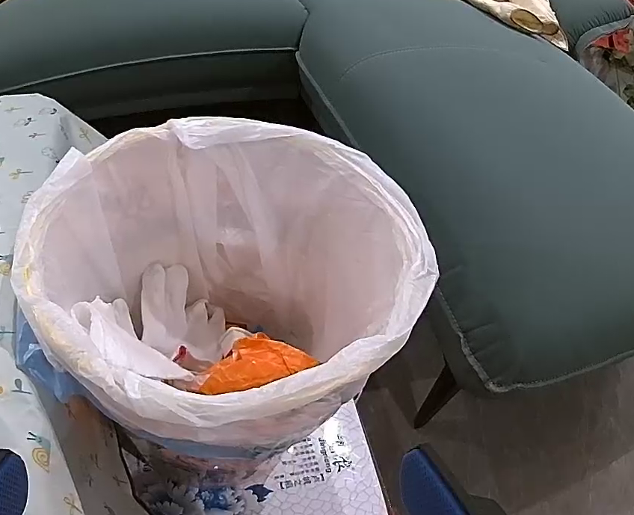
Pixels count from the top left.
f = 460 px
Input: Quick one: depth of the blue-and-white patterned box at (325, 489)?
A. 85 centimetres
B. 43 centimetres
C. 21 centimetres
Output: B. 43 centimetres
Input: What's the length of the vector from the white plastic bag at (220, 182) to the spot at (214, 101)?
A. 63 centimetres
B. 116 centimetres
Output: A. 63 centimetres
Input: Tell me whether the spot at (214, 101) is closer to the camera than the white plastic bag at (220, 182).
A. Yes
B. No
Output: B. No
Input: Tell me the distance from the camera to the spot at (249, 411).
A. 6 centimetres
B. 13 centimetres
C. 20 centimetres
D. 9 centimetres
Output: C. 20 centimetres
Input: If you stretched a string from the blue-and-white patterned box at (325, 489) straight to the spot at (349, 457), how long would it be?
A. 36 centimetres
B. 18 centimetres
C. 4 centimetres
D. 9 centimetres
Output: C. 4 centimetres
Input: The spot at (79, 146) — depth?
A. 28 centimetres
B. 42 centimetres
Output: B. 42 centimetres
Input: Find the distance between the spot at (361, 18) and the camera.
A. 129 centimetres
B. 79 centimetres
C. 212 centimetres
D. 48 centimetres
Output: B. 79 centimetres
